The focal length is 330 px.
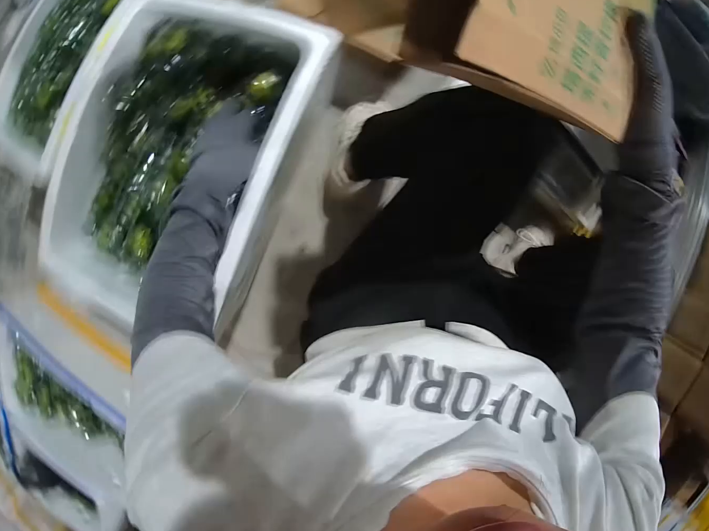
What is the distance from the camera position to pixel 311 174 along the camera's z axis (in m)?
0.668

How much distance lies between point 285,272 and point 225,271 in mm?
303

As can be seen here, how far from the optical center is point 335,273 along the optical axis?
432mm

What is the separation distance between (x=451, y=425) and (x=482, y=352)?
6.6cm

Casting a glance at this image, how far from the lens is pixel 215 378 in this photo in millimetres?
197

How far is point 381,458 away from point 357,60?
26.90 inches

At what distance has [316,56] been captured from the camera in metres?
0.358

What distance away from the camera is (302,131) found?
642mm

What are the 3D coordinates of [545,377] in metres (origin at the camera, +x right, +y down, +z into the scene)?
(0.161, 0.096, 0.230)

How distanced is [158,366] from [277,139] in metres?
0.294

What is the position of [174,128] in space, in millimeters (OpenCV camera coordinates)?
(-289, -217, 427)

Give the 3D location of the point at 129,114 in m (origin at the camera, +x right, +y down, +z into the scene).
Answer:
(-0.388, -0.256, 0.412)

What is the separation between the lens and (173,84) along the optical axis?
400 mm

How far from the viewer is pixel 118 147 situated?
0.428 metres

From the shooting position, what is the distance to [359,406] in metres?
0.189

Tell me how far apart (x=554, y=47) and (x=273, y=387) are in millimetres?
278

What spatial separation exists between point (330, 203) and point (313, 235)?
81 mm

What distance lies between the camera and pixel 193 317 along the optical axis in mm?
323
